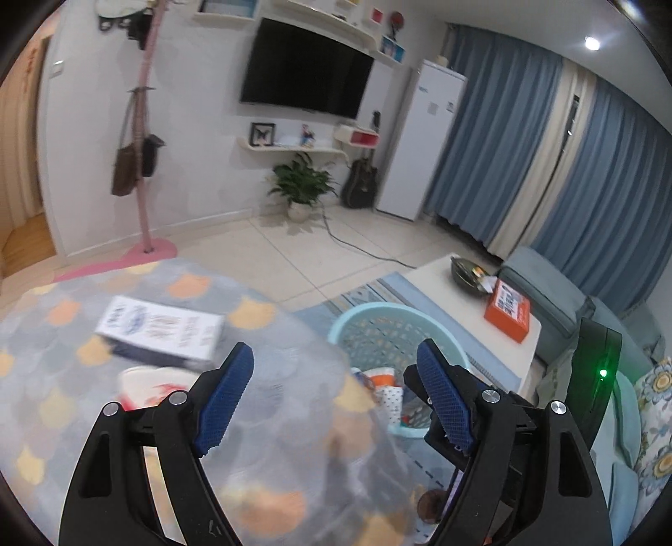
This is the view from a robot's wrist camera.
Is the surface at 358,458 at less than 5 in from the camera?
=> nope
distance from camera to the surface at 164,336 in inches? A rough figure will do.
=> ~7 in
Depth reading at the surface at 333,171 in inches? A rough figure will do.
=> ~86 in
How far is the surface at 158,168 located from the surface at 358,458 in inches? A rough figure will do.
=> ~66 in
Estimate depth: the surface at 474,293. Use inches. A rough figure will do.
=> ~40 in
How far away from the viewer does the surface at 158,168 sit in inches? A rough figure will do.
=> ~47 in
